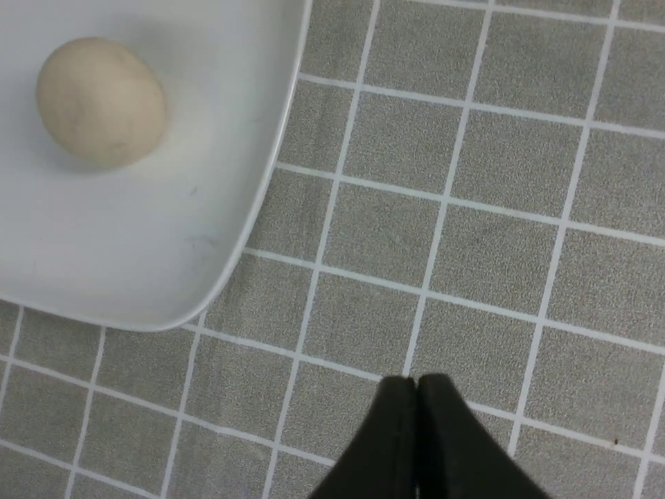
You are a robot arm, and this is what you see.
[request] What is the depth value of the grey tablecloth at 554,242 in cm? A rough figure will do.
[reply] 25
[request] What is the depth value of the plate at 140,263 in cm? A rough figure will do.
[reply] 30
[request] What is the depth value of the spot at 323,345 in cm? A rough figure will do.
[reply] 28
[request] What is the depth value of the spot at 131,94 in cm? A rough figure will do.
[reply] 27
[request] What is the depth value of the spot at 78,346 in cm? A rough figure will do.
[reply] 32
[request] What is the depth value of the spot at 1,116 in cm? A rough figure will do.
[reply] 33
